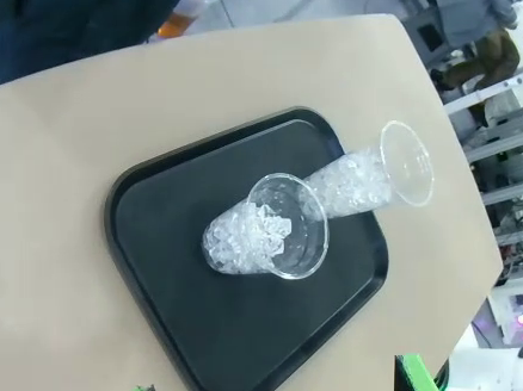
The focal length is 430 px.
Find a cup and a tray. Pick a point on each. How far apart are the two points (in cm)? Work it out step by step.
Cup: pixel (275, 231), depth: about 41.1 cm
Tray: pixel (237, 335), depth: about 44.2 cm
Gap across the image: about 11.3 cm
Depth gap = 44.2 - 41.1 = 3.1 cm
Distance = sqrt(gap across the image^2 + depth gap^2) = sqrt(11.3^2 + 3.1^2) = 11.7 cm
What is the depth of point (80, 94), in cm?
38.3
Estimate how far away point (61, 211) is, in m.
0.358
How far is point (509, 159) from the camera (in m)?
2.399
